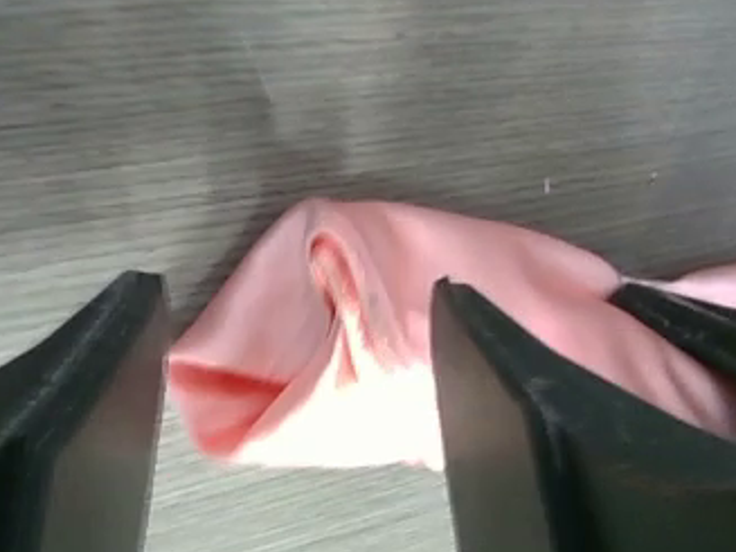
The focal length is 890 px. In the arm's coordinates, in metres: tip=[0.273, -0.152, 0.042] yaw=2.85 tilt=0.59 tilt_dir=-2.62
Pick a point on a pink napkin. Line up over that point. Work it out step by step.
Pink napkin: at (302, 370)
Spot straight below the gripper: (233, 219)
Error right in the picture ~ 0.005 m
Error up in the picture ~ -0.024 m
Picture right, in the arm's axes = (cos(yaw), sin(yaw)) = (cos(2.85), sin(2.85)) = (-0.958, 0.287)
Picture up, in the arm's axes = (-sin(yaw), cos(yaw)) = (-0.287, -0.958)
Move = error right * picture right + error up * picture up = 0.005 * (-0.958, 0.287) + (-0.024) * (-0.287, -0.958) = (0.002, 0.024) m
Goal = tip + move = (0.273, -0.152) + (0.002, 0.024) = (0.275, -0.128) m
Length of the move = sqrt(0.002**2 + 0.024**2) = 0.024 m
Lined up to begin with (within 0.02 m)? 0.024 >= 0.02, so no
